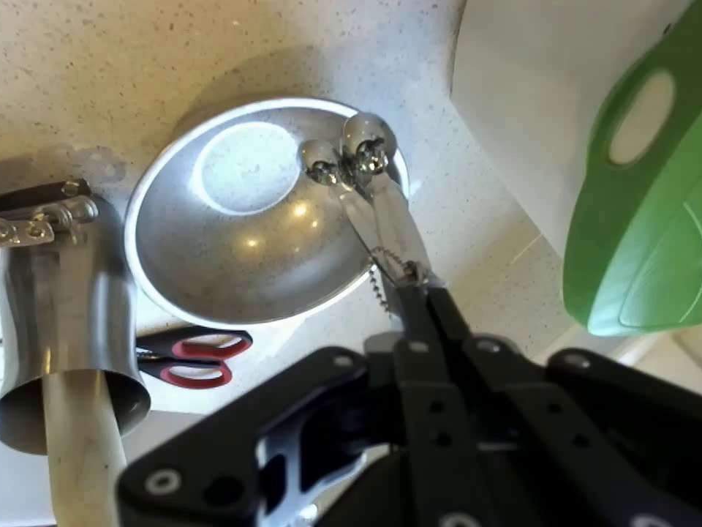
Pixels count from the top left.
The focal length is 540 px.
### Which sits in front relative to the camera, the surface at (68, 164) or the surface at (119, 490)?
The surface at (119, 490).

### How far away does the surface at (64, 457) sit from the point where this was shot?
0.277m.

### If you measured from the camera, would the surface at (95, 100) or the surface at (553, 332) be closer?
The surface at (95, 100).

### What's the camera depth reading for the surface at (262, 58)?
0.357m.

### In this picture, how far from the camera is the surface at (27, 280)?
0.314m.

